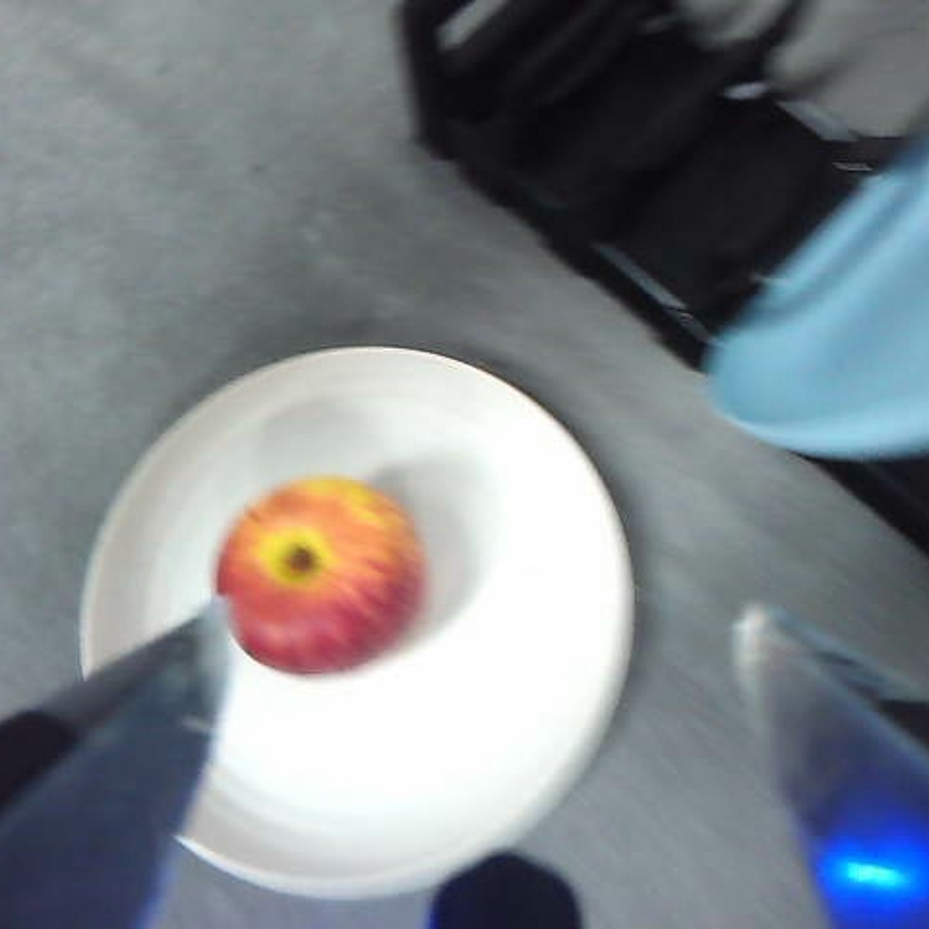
### If the image were cropped to keep only x < width / 2, would the apple be cut out?
no

### If a hook dragged the apple horizontally until it reached the nearer side edge of the picture, would it move right or left?
left

